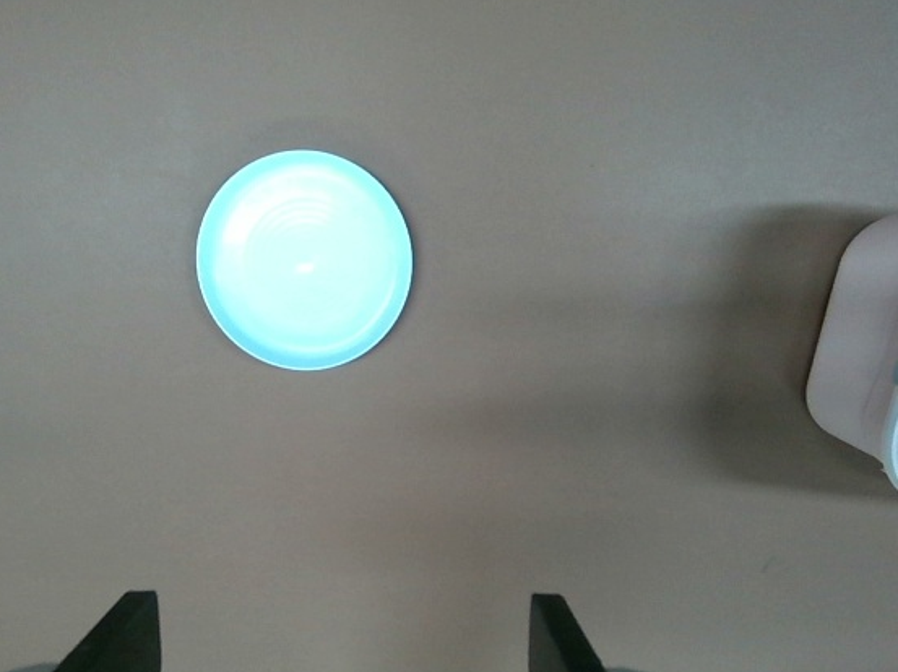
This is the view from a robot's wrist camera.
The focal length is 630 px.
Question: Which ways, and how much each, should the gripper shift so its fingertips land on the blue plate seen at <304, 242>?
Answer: left: 59 mm, up: 158 mm, forward: 400 mm

